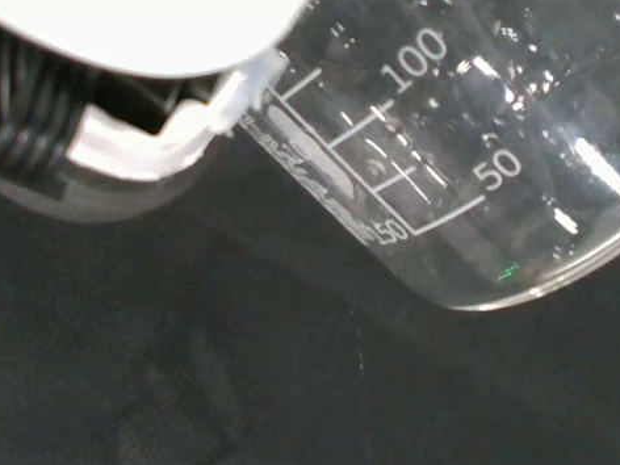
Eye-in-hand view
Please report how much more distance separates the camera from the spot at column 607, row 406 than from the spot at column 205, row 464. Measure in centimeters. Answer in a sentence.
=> Behind the spot at column 205, row 464, at a greater camera distance, sits the spot at column 607, row 406, by 7.8 centimeters.
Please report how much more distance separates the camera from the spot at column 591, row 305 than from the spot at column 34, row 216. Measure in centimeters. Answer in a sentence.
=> Behind the spot at column 34, row 216, at a greater camera distance, sits the spot at column 591, row 305, by 9.6 centimeters.
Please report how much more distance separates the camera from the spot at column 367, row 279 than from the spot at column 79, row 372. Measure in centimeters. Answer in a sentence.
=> Behind the spot at column 79, row 372, at a greater camera distance, sits the spot at column 367, row 279, by 4.7 centimeters.
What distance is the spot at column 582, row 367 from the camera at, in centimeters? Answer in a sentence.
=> Relative to the camera, the spot at column 582, row 367 sits at a depth of 33.5 centimeters.
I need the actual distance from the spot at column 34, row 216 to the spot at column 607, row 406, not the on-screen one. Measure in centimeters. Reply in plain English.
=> Straight-line distance, the spot at column 34, row 216 to the spot at column 607, row 406: 24.2 centimeters.
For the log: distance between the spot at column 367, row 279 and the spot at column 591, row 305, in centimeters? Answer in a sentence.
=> Going straight from the spot at column 367, row 279 to the spot at column 591, row 305 covers 10.7 centimeters.
